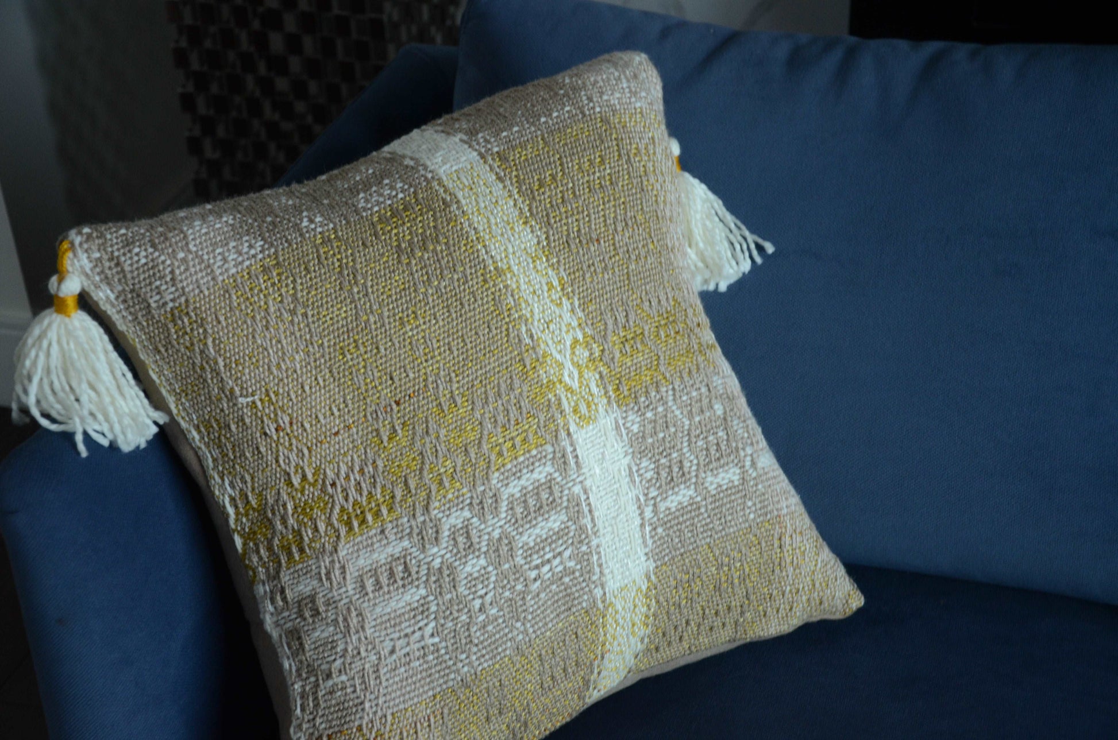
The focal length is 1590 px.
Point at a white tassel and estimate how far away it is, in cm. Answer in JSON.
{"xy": [78, 376], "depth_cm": 98.7}
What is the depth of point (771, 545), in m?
1.11
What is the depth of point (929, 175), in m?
1.20
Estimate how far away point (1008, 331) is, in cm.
120.2
